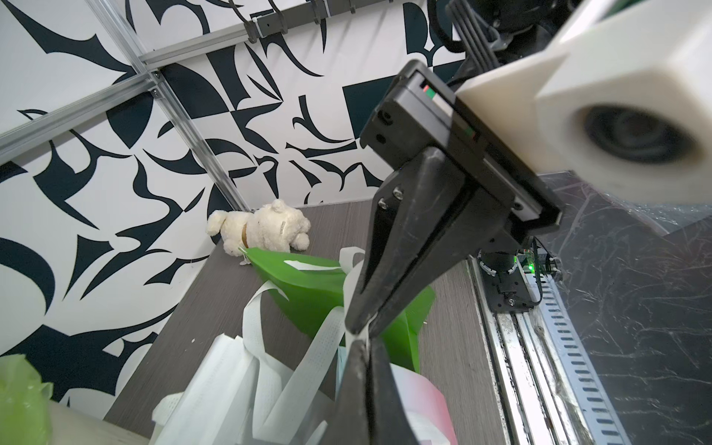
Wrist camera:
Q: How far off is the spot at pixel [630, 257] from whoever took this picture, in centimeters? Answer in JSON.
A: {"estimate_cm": 45.8}
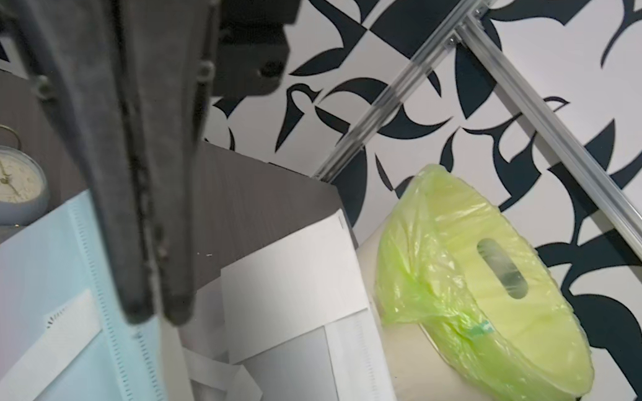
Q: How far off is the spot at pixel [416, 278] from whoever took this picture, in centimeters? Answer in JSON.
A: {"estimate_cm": 38.2}
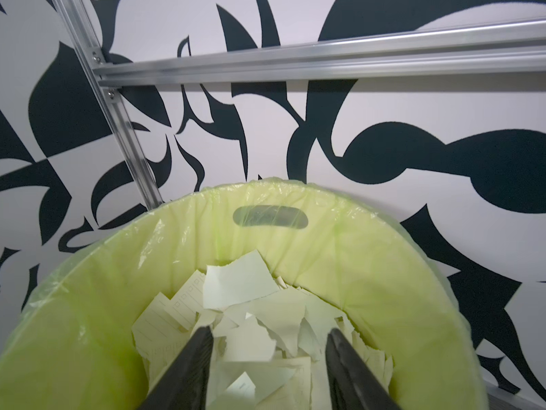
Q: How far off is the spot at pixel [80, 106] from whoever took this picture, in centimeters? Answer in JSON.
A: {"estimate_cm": 45.8}
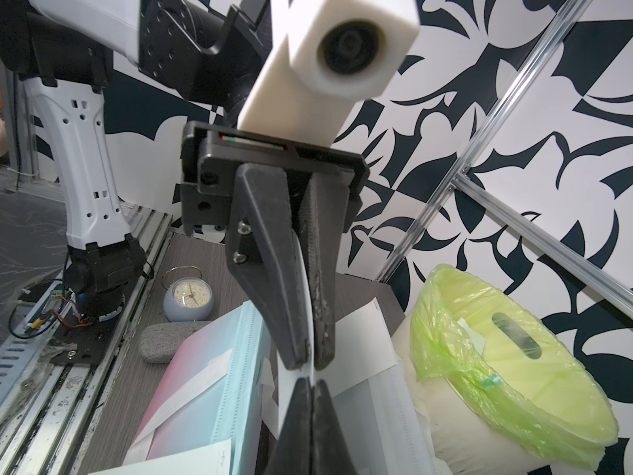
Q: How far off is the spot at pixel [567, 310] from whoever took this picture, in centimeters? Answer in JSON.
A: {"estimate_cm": 51.0}
